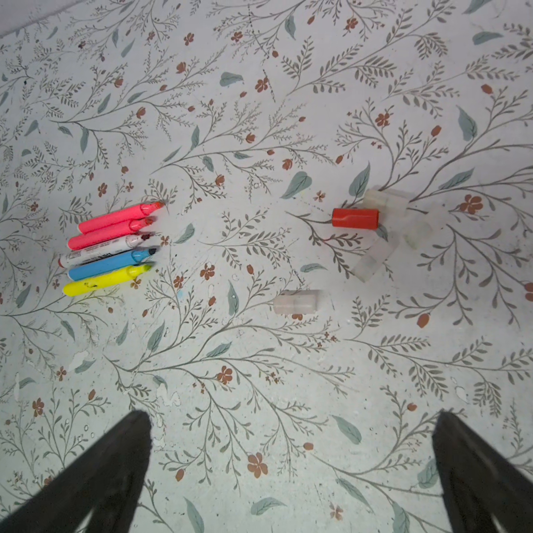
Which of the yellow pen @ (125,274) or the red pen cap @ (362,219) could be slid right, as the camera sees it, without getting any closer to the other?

the red pen cap

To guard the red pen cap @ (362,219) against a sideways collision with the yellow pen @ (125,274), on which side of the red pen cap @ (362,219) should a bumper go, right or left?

left

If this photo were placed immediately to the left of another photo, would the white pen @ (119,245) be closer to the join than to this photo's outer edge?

no

